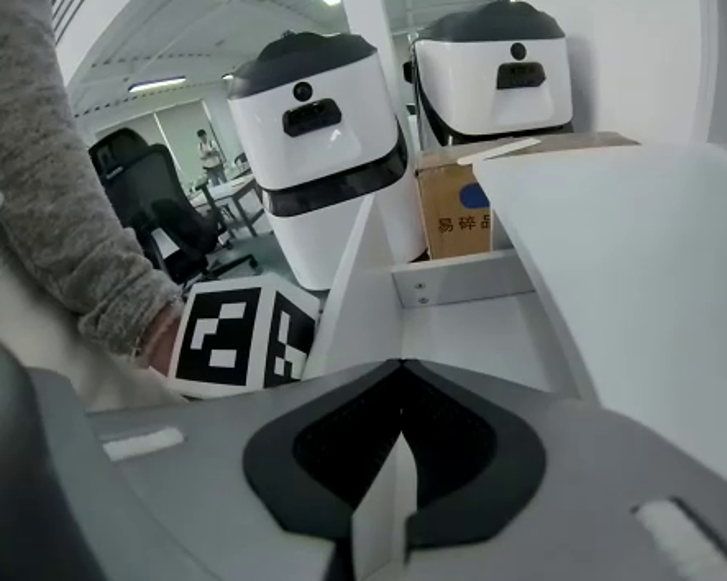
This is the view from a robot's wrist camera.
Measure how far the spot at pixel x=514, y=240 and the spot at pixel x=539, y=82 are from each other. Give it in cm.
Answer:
78.4 cm.
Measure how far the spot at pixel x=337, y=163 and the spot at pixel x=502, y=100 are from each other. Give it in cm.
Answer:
55.1 cm.
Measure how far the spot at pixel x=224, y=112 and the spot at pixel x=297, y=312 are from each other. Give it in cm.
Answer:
628.3 cm.
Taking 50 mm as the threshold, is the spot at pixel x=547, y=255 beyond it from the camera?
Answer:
Yes.
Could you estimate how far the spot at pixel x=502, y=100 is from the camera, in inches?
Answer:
20.8 in.
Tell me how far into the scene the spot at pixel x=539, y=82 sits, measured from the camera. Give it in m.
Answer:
0.462 m.
